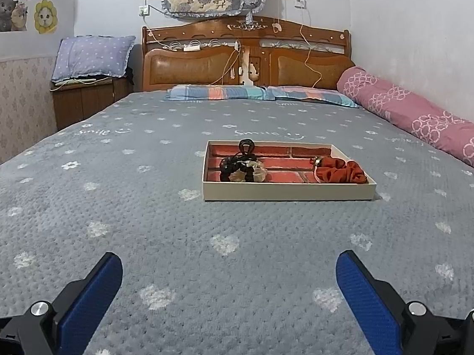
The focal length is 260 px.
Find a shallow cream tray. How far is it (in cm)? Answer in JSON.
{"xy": [289, 192], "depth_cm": 44.3}
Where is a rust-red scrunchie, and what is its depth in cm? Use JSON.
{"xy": [340, 171], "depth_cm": 44.7}
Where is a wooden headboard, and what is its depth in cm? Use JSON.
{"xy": [247, 59], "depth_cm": 191.6}
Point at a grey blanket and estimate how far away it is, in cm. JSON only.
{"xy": [186, 233], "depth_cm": 36.2}
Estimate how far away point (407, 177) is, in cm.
55.0
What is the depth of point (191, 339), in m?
0.21
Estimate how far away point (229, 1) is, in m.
1.75
